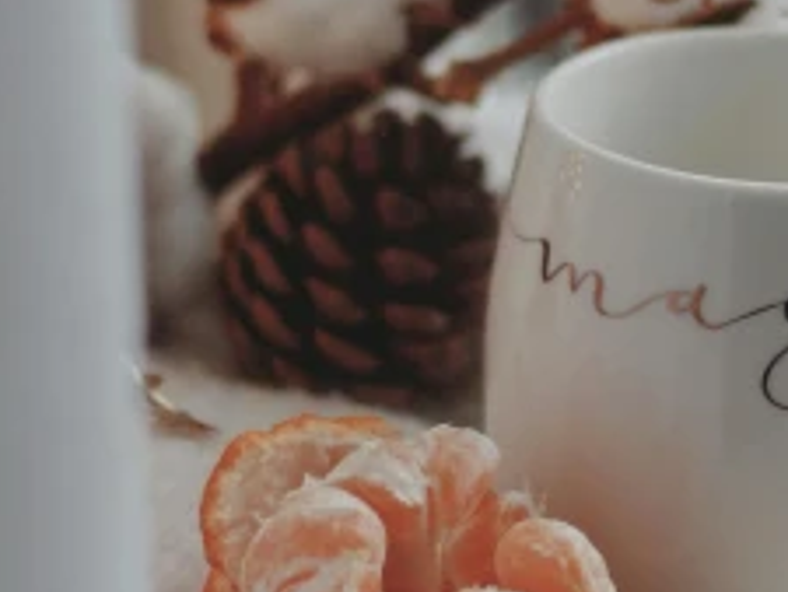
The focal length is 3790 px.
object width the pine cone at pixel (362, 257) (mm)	52
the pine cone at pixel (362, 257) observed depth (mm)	644
